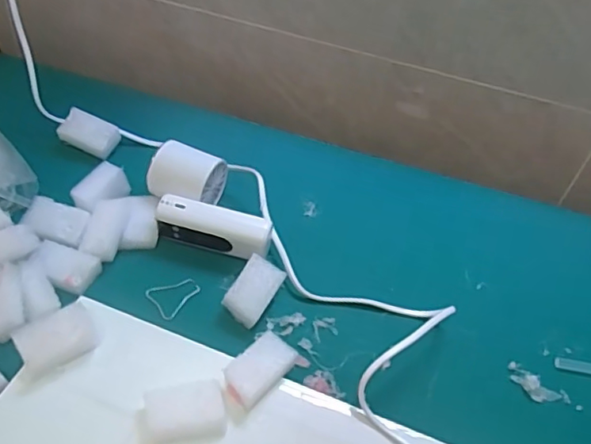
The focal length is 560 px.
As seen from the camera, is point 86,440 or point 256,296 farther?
point 256,296

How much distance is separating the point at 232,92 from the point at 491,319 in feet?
1.50

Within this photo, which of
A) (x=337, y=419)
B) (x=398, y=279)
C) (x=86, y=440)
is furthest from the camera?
(x=398, y=279)

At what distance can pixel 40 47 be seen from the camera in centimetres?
77.4

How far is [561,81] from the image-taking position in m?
0.62

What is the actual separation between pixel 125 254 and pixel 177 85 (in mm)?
372

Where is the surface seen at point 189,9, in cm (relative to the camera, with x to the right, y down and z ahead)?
(-13.3, -26.7, 70.0)

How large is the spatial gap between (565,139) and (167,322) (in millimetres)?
512

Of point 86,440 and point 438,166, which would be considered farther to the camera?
point 438,166

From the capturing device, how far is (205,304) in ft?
1.46

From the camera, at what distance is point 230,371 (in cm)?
37.7

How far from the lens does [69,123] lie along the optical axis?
54.0cm

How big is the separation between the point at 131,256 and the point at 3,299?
0.345 feet

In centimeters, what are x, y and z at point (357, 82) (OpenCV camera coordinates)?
(7.7, -17.4, 69.8)

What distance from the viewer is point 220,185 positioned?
0.52 m

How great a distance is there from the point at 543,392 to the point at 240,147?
39.4 cm

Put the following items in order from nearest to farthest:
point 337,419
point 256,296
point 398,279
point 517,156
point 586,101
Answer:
point 337,419
point 256,296
point 398,279
point 586,101
point 517,156

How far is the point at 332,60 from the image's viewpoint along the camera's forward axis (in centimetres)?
69.0

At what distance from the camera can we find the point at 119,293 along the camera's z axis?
444 millimetres

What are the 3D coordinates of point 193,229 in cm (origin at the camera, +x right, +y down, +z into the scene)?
(-8.5, 0.6, 46.7)

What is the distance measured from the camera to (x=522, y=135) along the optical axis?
2.219 feet

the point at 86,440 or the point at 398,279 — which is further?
the point at 398,279

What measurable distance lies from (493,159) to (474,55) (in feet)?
0.46
